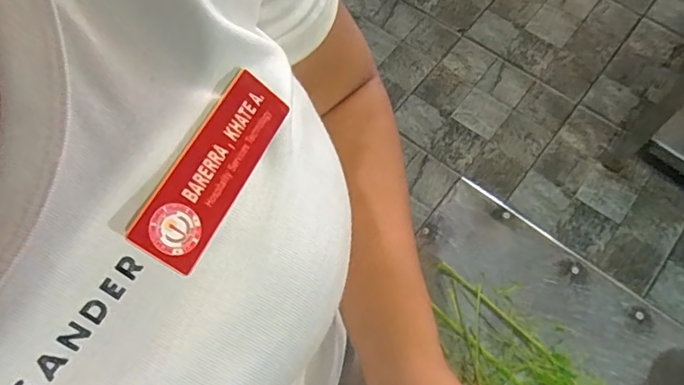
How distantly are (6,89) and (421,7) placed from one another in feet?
5.645

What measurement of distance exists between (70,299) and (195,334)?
37mm

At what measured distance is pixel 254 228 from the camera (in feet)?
0.553

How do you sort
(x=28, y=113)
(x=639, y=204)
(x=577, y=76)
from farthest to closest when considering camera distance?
1. (x=577, y=76)
2. (x=639, y=204)
3. (x=28, y=113)

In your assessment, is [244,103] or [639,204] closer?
[244,103]

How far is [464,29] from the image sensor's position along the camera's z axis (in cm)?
167.9

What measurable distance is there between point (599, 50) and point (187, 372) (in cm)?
182.1

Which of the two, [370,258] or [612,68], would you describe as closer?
[370,258]

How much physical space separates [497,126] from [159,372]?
148.4 centimetres

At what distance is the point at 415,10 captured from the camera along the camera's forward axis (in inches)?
66.96

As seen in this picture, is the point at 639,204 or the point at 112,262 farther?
the point at 639,204

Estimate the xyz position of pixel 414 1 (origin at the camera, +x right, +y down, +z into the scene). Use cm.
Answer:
(24.6, -64.4, 172.1)

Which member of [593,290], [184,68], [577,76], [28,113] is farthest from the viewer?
[577,76]

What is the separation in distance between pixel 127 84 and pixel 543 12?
182.1 centimetres

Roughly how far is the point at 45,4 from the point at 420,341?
0.221 m

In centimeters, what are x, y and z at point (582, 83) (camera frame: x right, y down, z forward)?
(76.0, -34.5, 161.1)

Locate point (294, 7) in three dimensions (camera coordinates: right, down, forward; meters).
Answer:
(-0.022, -0.085, 0.234)

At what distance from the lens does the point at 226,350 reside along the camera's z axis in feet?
0.545

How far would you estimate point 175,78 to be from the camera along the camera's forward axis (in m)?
0.160

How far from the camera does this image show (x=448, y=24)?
1.688m

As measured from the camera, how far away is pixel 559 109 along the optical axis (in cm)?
156.7

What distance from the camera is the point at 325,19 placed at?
259 millimetres

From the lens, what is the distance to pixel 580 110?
1.573m
